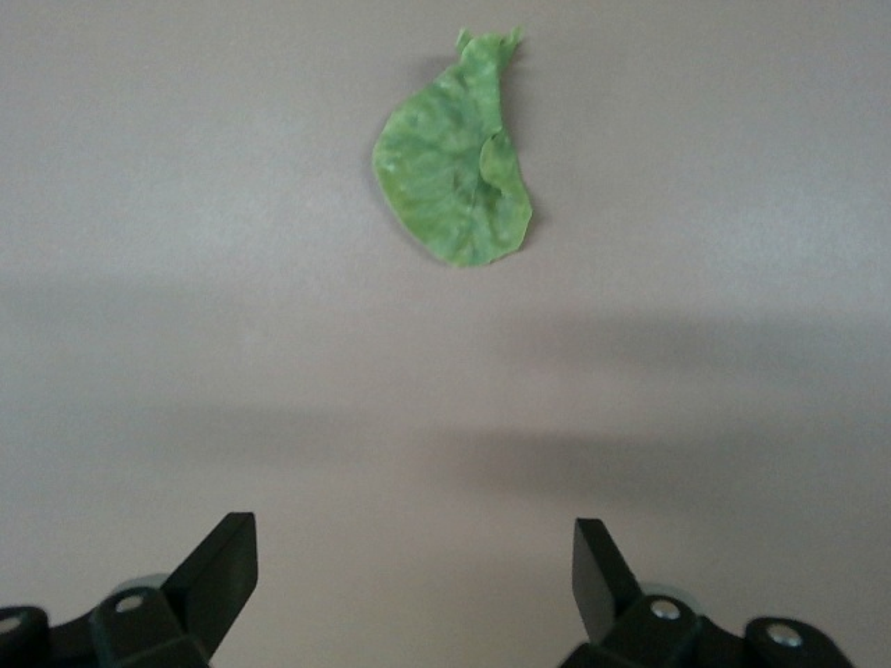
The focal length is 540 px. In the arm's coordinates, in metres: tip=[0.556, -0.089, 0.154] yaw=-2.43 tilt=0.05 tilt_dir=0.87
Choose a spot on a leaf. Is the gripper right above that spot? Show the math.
Leaf: pixel (454, 178)
Going straight down, the gripper lands at: (447, 417)
Gap right in the picture: about 0.008 m
Gap up in the picture: about 0.137 m
Picture right, in the arm's axes = (cos(yaw), sin(yaw)) = (cos(-2.43), sin(-2.43)) = (-0.757, -0.653)
Picture up, in the arm's axes = (-sin(yaw), cos(yaw)) = (0.653, -0.757)
Move = gap right * picture right + gap up * picture up = 0.008 * (-0.757, -0.653) + 0.137 * (0.653, -0.757) = (0.083, -0.109) m
New position = tip + move = (0.556, -0.089) + (0.083, -0.109) = (0.639, -0.198) m
Length of the move = sqrt(0.083^2 + (-0.109)^2) = 0.137 m
Lined up (within 0.02 m)? 0.137 >= 0.02, so no
